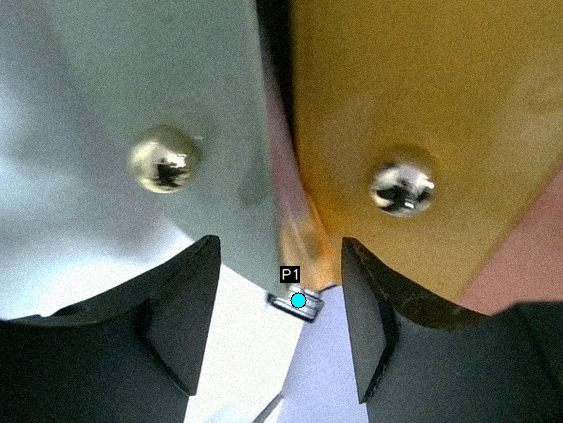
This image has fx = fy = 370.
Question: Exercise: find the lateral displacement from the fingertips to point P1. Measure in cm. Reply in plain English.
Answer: 1.2 cm right, approximately.

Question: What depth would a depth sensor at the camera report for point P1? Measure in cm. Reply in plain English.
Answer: Close to 51.6 cm.

